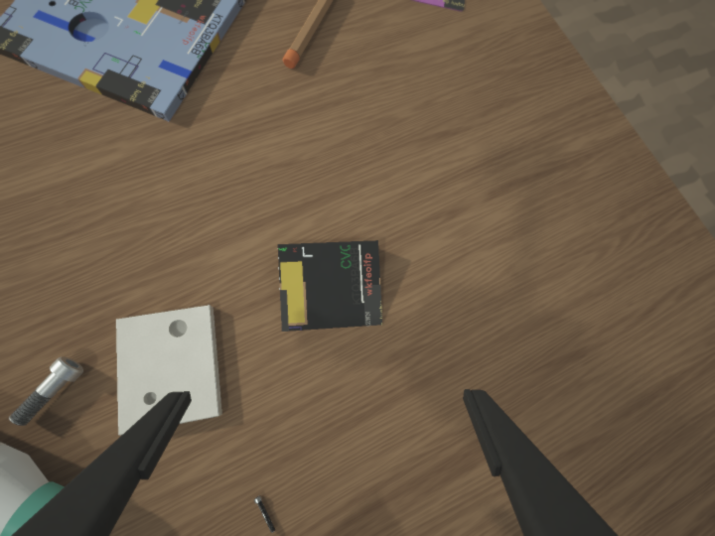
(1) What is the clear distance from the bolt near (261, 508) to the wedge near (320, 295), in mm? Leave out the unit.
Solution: 95
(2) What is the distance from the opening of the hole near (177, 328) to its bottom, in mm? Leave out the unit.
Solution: 6
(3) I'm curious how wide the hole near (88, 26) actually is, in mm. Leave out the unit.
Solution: 28
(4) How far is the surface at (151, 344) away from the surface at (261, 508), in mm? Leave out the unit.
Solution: 116
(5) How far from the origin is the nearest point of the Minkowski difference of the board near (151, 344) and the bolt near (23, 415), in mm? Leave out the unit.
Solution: 20
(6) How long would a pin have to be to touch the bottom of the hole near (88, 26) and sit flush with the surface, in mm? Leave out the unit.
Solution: 6
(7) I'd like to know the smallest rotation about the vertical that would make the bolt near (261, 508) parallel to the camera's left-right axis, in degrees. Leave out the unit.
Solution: 60
